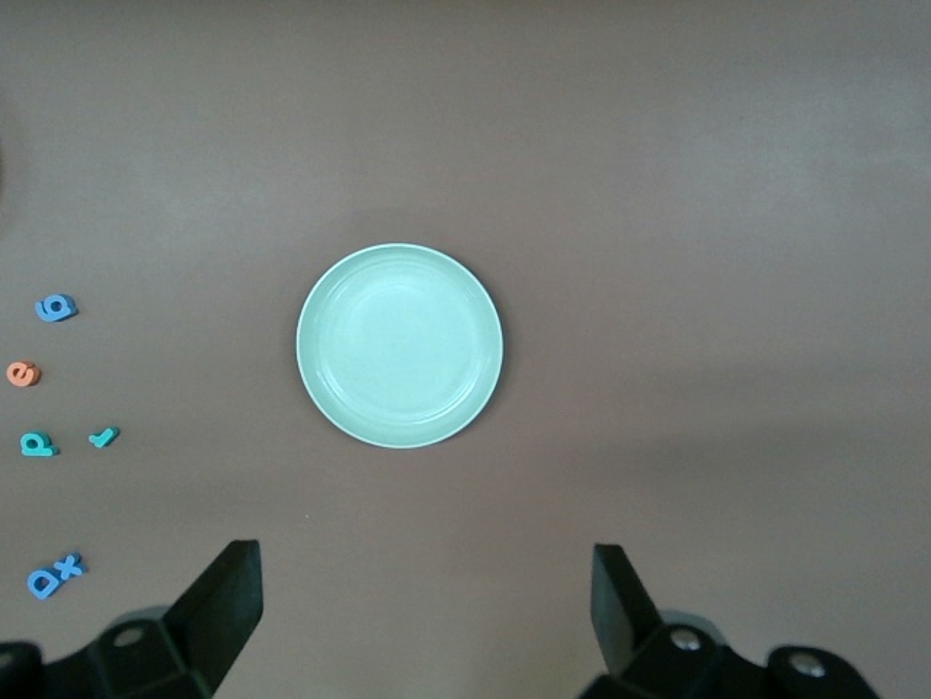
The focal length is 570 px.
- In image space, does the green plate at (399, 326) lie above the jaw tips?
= yes
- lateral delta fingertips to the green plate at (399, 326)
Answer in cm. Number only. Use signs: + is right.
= -5.4
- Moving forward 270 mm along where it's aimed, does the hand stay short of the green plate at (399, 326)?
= yes
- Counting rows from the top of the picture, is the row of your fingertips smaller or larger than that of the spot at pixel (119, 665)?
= smaller
